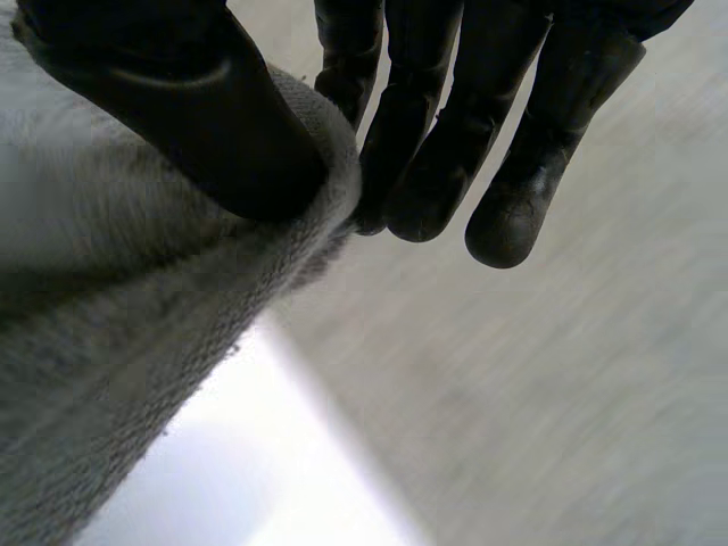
Which is farther out, the point at (307, 312) or the point at (700, 297)?
(1) the point at (307, 312) (2) the point at (700, 297)
1
In this picture, how far from the camera is the point at (522, 275)?
(1) 55.6 cm (2) 32.1 cm
1
How far back from the lens is the point at (486, 390)?
(1) 56.3 cm (2) 40.2 cm
1
How far does the point at (526, 348) lie from the point of view of this shot?
(1) 99.7 cm (2) 55.1 cm
2
From this vantage point, how far off is the point at (513, 371)?
(1) 55.4 cm (2) 108.4 cm (3) 212.0 cm
1
Is the gap between the camera and the point at (373, 445) smaller than 140 cm?
(1) No (2) Yes
2
What's the spatial distance between the point at (526, 348) and the point at (522, 275)?
(1) 2.2 cm (2) 18.3 cm (3) 9.0 cm (4) 4.4 cm
3
